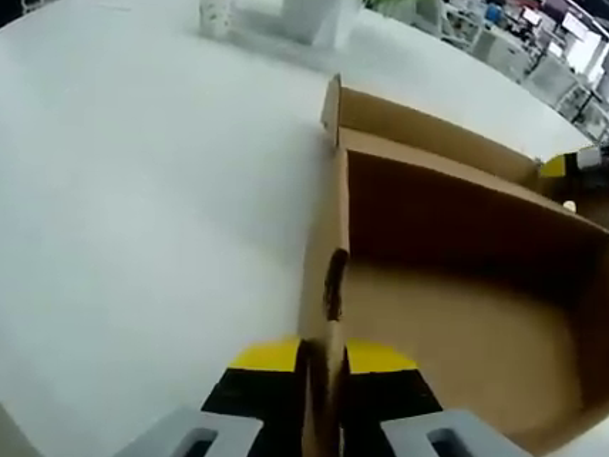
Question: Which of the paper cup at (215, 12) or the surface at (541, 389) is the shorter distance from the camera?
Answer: the surface at (541, 389)

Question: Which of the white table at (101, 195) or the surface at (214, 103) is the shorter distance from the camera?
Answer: the white table at (101, 195)

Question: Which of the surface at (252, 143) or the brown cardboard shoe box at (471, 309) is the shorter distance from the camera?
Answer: the brown cardboard shoe box at (471, 309)

